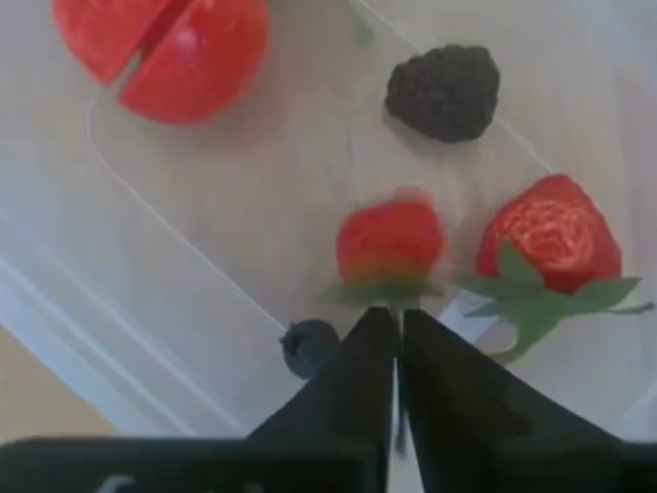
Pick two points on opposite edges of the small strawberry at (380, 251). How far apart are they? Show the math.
True span: about 2.4 cm
Edge pixels: (337, 245), (437, 261)
Span in pixels = sqrt((437 - 337)^2 + (261 - 245)^2) = 101 px
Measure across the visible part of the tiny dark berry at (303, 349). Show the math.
True span: about 1.5 cm
Edge pixels: (288, 367), (327, 322)
Span in pixels = sqrt((327 - 288)^2 + (367 - 322)^2) = 60 px
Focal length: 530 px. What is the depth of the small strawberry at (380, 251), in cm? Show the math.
Distance = focal length * true span / span in pixels = 530 * 2.4 / 101 = 12.6 cm
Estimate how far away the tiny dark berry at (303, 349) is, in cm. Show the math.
Distance = focal length * true span / span in pixels = 530 * 1.5 / 60 = 13.2 cm
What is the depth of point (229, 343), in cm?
14.2
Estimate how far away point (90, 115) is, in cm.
13.9
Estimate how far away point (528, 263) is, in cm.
10.9
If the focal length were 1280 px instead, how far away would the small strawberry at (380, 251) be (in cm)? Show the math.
Distance = focal length * true span / span in pixels = 1280 * 2.4 / 101 = 30.4 cm
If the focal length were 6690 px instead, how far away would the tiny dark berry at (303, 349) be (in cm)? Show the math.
Distance = focal length * true span / span in pixels = 6690 * 1.5 / 60 = 167.2 cm
